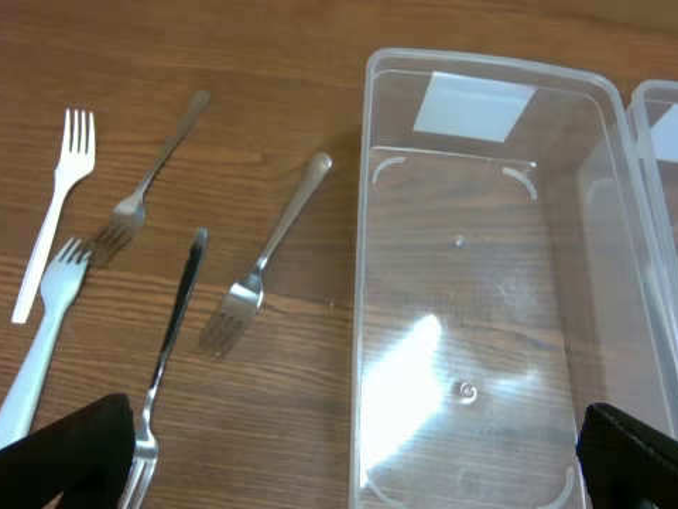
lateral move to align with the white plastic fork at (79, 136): left: 23.0 cm
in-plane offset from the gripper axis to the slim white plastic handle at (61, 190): left: 23.1 cm, down: 3.8 cm
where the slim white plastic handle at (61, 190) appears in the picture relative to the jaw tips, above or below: above
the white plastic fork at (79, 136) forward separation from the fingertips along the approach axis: 30.8 cm
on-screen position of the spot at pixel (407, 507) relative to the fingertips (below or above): below
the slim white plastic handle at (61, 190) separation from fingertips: 35.6 cm
